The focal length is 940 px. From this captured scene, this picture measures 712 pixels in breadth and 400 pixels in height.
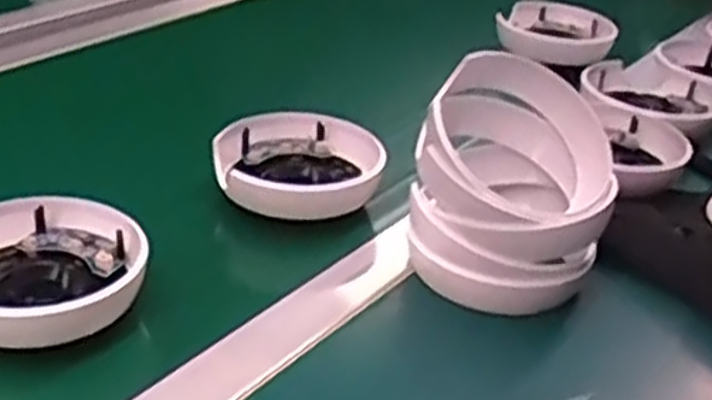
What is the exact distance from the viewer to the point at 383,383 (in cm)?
50.3

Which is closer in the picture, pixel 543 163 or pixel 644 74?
pixel 543 163

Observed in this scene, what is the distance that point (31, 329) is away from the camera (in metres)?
0.49

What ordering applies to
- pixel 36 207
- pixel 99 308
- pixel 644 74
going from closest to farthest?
pixel 99 308, pixel 36 207, pixel 644 74

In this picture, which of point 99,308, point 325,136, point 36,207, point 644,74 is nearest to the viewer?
point 99,308

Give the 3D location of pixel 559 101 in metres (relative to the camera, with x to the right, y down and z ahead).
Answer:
(0.130, -0.063, 0.603)

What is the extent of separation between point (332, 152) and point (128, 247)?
0.19 m

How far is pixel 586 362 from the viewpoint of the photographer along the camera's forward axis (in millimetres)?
539

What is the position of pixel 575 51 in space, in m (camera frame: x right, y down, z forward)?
(0.221, -0.149, 0.953)

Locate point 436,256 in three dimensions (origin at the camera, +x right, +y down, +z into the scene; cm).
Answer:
(4.8, 3.3, 56.1)

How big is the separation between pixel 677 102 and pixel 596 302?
11.78 inches

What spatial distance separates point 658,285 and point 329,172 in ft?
0.77

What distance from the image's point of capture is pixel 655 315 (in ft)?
1.95

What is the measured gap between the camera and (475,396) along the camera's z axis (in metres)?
0.51

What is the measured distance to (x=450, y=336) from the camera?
0.55m

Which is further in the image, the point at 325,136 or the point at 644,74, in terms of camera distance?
the point at 644,74

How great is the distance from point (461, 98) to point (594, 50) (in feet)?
1.26

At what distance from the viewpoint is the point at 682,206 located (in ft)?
2.23

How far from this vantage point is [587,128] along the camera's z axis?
1.944ft

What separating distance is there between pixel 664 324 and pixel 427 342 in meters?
0.16

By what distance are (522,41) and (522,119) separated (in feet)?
1.14

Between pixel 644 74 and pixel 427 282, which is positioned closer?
pixel 427 282

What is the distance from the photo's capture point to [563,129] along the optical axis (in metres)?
0.60
